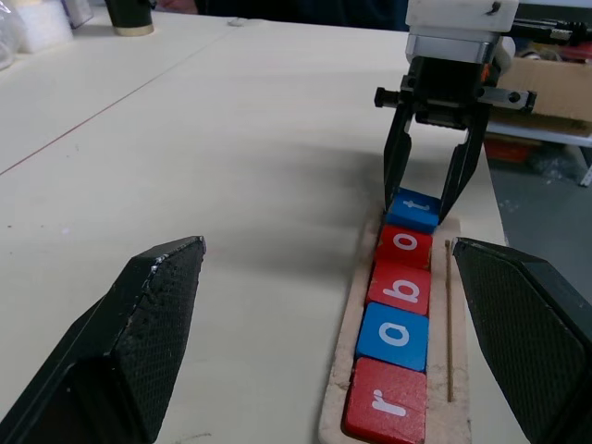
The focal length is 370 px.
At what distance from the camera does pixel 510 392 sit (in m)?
0.075

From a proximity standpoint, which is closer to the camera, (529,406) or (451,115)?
(529,406)

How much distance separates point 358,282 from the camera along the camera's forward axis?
21.8cm

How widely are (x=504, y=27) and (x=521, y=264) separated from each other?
5.95 inches

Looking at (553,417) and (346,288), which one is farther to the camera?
(346,288)

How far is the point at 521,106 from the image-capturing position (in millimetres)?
201

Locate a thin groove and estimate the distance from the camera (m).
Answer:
(450, 324), 0.195 m

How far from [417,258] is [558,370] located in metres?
0.166

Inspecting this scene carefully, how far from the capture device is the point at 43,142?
0.342 metres

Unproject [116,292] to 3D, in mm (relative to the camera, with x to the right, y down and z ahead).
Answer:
(-34, 12, 66)

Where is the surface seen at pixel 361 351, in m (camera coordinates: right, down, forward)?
(0.030, 0.061, 0.176)

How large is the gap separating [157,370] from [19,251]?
0.230 meters

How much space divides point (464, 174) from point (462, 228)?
45mm

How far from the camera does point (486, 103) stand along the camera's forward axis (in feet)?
0.679

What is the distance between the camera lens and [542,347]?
6.6cm

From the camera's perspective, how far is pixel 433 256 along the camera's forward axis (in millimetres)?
234

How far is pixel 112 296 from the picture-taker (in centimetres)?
6.5

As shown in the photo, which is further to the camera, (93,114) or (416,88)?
(93,114)
